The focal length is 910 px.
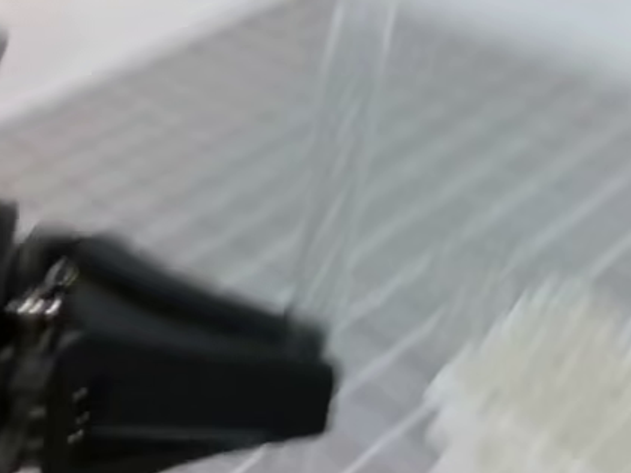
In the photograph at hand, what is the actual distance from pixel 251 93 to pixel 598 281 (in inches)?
15.77

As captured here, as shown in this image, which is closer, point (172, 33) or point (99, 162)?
point (99, 162)

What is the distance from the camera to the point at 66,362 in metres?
0.228

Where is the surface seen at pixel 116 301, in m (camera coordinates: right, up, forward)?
(-0.053, -0.017, 0.246)

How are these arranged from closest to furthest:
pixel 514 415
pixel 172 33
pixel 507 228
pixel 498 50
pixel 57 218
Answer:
pixel 514 415 → pixel 507 228 → pixel 57 218 → pixel 498 50 → pixel 172 33

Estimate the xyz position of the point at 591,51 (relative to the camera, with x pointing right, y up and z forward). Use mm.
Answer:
(252, 169, 834)

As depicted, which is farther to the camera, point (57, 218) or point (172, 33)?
point (172, 33)

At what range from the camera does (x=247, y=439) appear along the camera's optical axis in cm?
24.9

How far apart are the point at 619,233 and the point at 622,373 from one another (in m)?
0.215

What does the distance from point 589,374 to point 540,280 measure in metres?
0.165

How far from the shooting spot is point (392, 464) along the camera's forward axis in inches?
19.59

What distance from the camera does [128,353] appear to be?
0.757 ft

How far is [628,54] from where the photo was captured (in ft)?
2.643

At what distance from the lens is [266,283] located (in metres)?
0.640

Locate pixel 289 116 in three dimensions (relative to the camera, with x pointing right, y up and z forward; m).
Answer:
(-0.023, 0.108, 0.828)

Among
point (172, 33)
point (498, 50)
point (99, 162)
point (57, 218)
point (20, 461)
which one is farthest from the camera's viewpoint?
point (172, 33)

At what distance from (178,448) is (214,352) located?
30mm

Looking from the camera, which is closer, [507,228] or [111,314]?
[111,314]

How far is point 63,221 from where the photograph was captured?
2.376 feet

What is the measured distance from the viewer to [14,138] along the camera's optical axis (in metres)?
0.840

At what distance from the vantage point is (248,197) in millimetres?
729

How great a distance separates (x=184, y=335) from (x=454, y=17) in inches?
30.13

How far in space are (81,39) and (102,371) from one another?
0.838m
